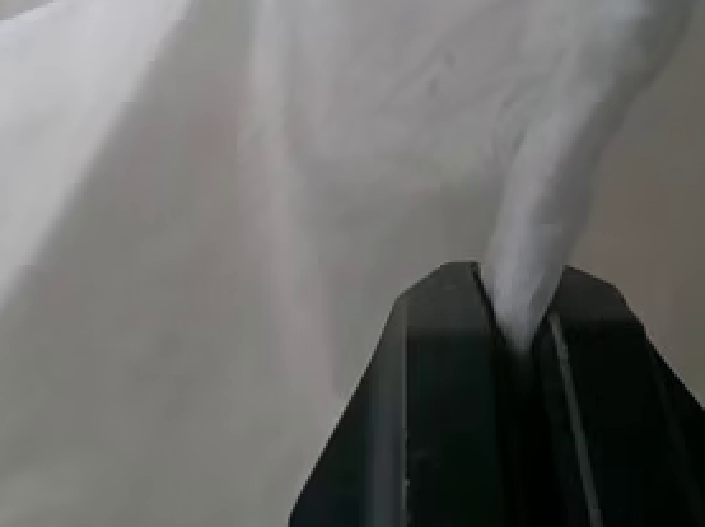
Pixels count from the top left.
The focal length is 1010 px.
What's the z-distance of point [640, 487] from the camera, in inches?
Roughly 2.5 in from the viewpoint.

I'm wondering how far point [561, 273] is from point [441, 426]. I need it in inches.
Around 0.8 in.

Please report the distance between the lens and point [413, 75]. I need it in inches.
Close to 5.2 in.

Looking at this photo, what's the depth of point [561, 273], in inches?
3.1 in or so.

